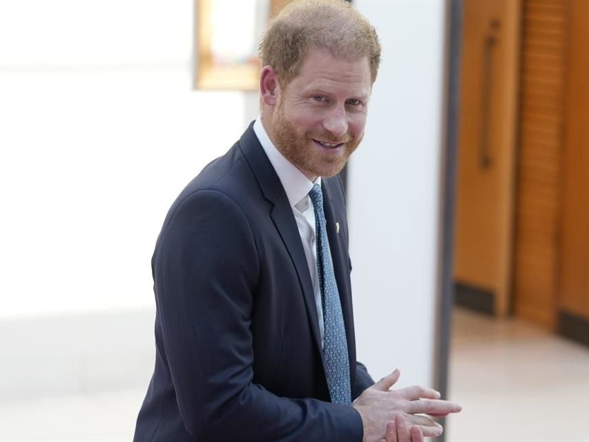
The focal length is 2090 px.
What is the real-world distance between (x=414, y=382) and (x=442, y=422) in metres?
0.29

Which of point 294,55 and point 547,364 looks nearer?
point 294,55

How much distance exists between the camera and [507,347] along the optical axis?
11.2 m

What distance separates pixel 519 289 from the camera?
12190 mm

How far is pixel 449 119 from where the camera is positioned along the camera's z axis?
6541 mm

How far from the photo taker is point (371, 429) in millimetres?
3521

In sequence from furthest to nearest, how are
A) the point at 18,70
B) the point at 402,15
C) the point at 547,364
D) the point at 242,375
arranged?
the point at 547,364 → the point at 402,15 → the point at 18,70 → the point at 242,375

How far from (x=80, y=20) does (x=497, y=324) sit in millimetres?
6914

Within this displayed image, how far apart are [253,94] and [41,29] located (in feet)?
2.73

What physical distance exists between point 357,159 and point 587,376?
14.0 feet

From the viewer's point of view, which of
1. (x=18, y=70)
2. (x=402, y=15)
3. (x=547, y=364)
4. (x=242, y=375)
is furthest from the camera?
(x=547, y=364)

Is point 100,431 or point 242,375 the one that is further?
point 100,431

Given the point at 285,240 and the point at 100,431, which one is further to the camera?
the point at 100,431

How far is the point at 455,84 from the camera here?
21.3ft

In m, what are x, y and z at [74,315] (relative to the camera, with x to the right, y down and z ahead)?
(-0.60, 0.26, 5.73)

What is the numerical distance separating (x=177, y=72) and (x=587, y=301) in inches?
222

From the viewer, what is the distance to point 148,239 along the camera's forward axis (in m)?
5.82

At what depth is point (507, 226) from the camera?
1200cm

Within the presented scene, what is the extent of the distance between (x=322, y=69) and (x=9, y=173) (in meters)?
2.24

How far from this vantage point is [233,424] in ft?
10.7

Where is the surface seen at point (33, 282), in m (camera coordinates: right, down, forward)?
(-0.69, 0.16, 5.54)

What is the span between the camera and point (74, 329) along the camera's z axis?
5752mm

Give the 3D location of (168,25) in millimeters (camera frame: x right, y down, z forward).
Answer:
(-342, -531, 5677)
